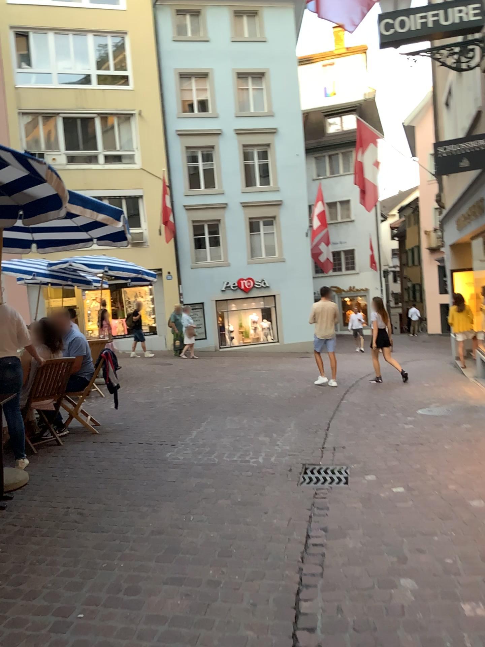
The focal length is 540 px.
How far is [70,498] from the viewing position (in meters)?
3.76

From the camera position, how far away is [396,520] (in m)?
3.17

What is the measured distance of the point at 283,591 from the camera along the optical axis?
251 cm

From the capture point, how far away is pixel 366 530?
3.07m

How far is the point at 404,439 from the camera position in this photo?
4.83 meters

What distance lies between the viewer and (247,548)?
116 inches

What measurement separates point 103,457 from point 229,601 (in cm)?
256

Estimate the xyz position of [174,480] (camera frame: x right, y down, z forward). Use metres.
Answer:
(-0.51, 1.24, 4.08)

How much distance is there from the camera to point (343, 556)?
2.79 m

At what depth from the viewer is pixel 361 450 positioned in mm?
4691

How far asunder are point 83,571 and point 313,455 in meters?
2.40

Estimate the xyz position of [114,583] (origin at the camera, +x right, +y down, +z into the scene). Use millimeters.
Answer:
(-619, 1295, 2611)

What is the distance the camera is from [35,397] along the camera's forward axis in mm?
4898

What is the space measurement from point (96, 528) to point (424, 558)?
1872 mm

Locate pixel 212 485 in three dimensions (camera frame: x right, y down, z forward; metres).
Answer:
(-0.21, 1.24, 3.96)
